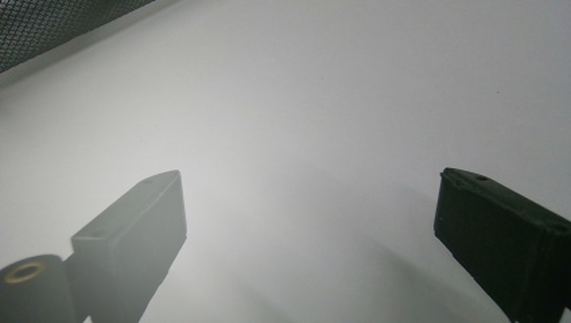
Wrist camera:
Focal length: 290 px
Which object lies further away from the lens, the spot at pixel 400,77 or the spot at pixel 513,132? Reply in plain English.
Between the spot at pixel 400,77 and the spot at pixel 513,132, the one lying at greater depth is the spot at pixel 400,77.

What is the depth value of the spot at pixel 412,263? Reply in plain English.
In camera coordinates, the spot at pixel 412,263 has a depth of 119 mm.

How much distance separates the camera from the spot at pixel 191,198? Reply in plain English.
The camera sees the spot at pixel 191,198 at a depth of 149 mm.

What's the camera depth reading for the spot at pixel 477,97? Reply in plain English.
The spot at pixel 477,97 lies at roughly 174 mm from the camera.

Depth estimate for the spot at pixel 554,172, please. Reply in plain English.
The spot at pixel 554,172 is at a depth of 138 mm.

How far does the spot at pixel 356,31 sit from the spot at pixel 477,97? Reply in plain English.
The vector from the spot at pixel 477,97 to the spot at pixel 356,31 has a length of 107 mm.

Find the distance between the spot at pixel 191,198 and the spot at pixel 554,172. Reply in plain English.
The distance of the spot at pixel 191,198 from the spot at pixel 554,172 is about 176 mm.

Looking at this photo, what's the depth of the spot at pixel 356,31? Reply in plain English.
In this image, the depth of the spot at pixel 356,31 is roughly 234 mm.

